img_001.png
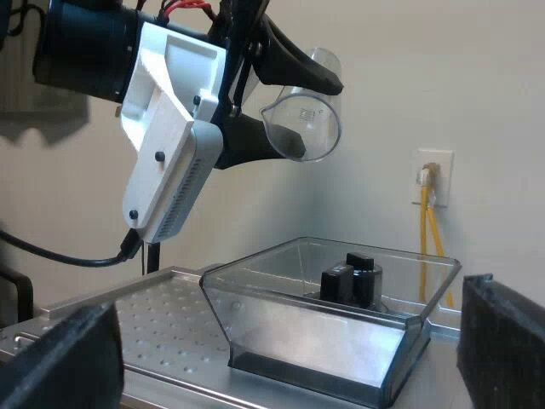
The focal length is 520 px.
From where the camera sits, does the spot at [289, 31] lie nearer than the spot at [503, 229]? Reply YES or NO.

NO.

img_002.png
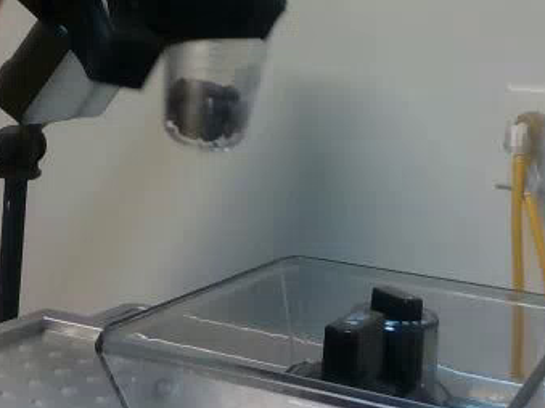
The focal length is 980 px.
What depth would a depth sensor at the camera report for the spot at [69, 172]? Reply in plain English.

I'd estimate 1.47 meters.

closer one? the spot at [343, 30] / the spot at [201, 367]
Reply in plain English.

The spot at [201, 367] is the nearer one.

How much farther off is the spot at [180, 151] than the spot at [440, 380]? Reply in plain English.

It's 0.96 meters farther away.

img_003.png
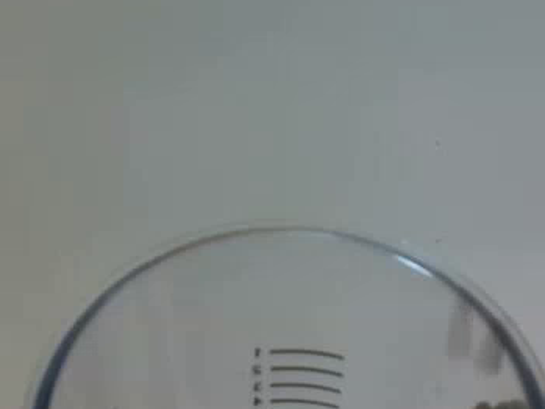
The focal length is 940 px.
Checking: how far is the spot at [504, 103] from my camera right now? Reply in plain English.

Close to 0.83 meters.

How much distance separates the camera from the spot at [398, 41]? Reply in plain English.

Around 0.80 meters.

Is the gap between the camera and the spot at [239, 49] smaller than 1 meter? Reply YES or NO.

YES.

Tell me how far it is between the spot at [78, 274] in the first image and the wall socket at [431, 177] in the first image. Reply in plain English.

approx 1.20 meters

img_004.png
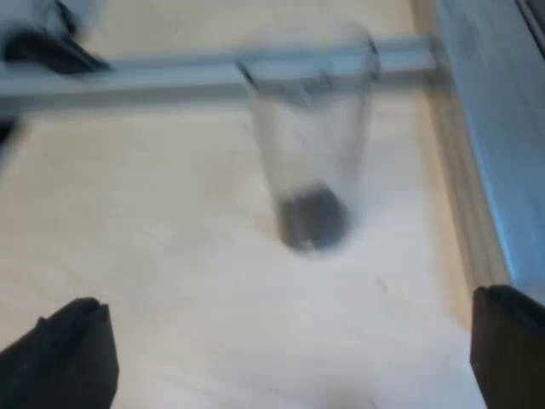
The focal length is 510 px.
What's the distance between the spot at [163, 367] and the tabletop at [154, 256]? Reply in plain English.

I get 0.06 meters.

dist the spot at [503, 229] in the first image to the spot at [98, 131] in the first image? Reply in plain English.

Around 1.18 meters.

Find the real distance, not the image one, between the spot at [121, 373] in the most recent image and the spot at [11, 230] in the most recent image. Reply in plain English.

Approximately 0.11 meters.

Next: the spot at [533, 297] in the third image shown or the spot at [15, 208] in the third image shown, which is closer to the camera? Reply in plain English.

It looks like the spot at [15, 208] in the third image shown is nearer.

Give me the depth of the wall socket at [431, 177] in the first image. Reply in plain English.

It's roughly 1.10 meters from the lens.

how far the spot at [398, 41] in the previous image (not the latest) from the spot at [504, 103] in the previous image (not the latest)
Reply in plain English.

The distance is about 0.11 meters.

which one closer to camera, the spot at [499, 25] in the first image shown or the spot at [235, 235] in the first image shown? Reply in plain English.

The spot at [499, 25] in the first image shown is nearer.

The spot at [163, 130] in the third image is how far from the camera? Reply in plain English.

Depth: 0.71 meters.

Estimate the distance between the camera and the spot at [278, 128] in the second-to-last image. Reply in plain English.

That's 0.74 meters.

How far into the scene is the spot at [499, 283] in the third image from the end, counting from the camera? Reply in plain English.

Its depth is about 1.18 meters.

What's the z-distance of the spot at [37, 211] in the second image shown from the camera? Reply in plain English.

Roughly 1.50 meters from the viewpoint.

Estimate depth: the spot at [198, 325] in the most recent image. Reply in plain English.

The spot at [198, 325] in the most recent image sits about 0.23 meters away.

